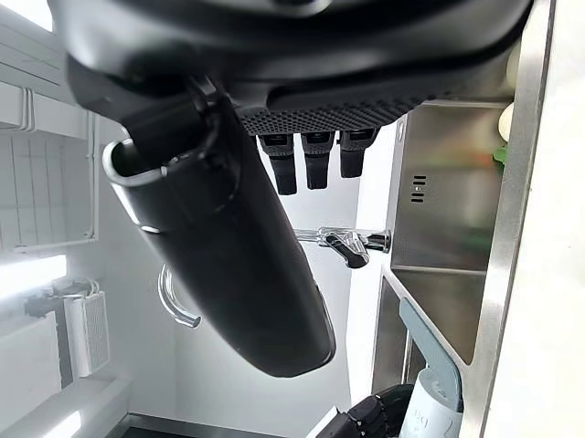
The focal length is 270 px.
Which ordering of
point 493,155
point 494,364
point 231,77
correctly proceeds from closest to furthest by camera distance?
point 231,77 → point 494,364 → point 493,155

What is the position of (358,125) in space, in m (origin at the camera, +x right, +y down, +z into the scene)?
(0.022, -0.033, 0.089)

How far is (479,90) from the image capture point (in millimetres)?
400

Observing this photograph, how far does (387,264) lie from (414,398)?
0.25 m

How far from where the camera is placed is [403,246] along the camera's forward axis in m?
0.47

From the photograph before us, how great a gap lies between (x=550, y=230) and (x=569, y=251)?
1.7 centimetres

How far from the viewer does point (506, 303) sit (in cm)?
16.7

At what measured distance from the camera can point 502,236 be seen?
0.18 metres

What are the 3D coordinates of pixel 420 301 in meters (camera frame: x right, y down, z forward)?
(0.154, 0.089, 0.332)

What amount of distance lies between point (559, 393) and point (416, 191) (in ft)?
1.21

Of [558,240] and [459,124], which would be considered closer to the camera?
[558,240]

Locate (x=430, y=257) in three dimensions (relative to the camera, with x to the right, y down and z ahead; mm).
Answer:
(228, 50, 456)

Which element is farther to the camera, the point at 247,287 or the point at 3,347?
the point at 3,347

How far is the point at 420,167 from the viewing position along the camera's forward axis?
17.70 inches

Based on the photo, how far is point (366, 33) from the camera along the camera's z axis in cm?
4.4

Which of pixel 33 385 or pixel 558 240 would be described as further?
pixel 33 385

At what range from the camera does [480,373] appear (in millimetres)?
190

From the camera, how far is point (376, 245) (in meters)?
0.48

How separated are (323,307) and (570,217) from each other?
5.12 inches

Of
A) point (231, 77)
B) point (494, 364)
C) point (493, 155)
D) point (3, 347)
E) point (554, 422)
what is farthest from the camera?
point (3, 347)

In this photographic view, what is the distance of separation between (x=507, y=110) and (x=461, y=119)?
6.1 centimetres

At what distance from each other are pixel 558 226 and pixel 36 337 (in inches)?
90.60

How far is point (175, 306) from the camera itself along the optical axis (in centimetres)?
48.6
